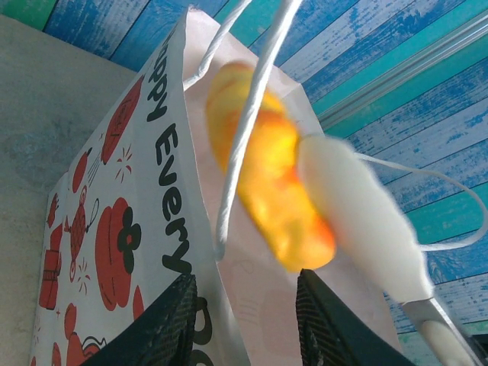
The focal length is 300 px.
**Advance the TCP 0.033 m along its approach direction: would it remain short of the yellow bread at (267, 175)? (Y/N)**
Y

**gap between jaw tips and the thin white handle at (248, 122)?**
5.6 cm

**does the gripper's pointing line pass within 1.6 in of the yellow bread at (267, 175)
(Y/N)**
Y

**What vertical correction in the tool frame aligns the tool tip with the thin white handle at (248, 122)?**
up 4.4 cm

